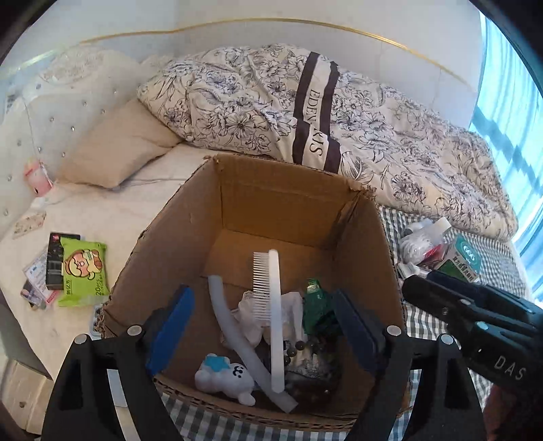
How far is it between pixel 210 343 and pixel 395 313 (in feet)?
0.70

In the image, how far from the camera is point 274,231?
34.7 cm

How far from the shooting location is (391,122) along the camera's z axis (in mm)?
574

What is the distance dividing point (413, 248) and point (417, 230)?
48 mm

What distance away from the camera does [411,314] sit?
0.27m

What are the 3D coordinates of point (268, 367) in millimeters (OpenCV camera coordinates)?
(5, 150, 197)

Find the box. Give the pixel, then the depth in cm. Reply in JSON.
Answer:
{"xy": [367, 237], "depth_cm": 23.1}

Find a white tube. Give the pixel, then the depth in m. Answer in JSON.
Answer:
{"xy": [234, 335], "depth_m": 0.219}

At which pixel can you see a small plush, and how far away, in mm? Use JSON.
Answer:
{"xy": [223, 377], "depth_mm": 170}

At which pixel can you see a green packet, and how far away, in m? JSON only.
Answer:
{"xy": [317, 305], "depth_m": 0.231}

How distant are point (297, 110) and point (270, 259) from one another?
57.8 centimetres

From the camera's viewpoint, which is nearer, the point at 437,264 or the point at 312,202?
the point at 312,202

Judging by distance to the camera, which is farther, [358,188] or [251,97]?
[251,97]

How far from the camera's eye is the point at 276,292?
236mm

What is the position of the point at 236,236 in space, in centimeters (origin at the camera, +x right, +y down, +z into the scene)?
(-4.8, 0.7, 35.8)

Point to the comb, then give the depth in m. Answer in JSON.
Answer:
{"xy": [273, 305], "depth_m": 0.223}

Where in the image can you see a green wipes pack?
(83, 271)

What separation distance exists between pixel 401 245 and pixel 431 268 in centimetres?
9.0

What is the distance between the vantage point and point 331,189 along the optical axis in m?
0.27

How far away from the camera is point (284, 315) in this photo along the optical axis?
23.2 cm

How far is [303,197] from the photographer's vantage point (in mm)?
288

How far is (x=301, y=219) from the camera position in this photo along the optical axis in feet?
1.04

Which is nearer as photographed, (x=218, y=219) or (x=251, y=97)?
(x=218, y=219)
